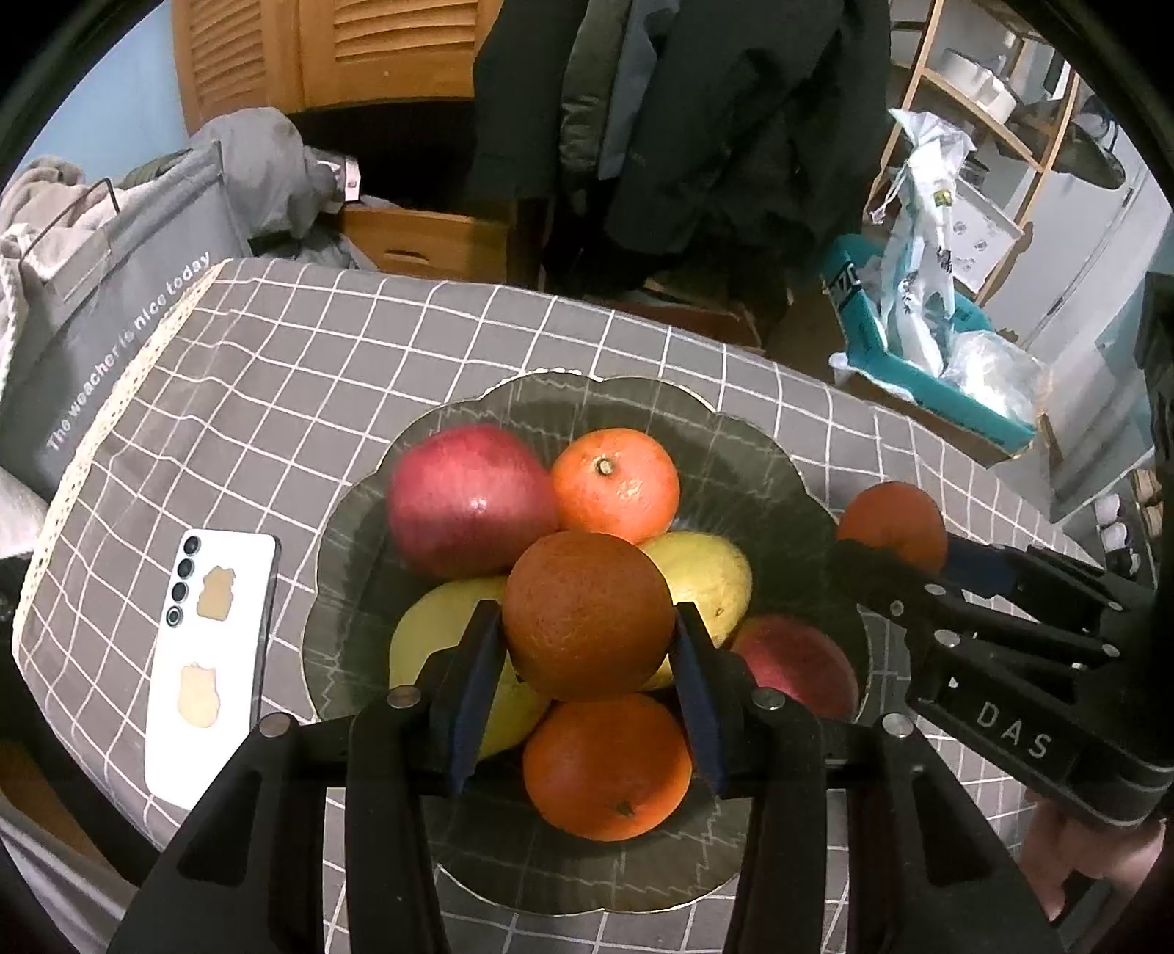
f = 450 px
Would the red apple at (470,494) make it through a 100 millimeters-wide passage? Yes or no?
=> yes
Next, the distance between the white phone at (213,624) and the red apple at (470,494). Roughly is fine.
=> 168 millimeters
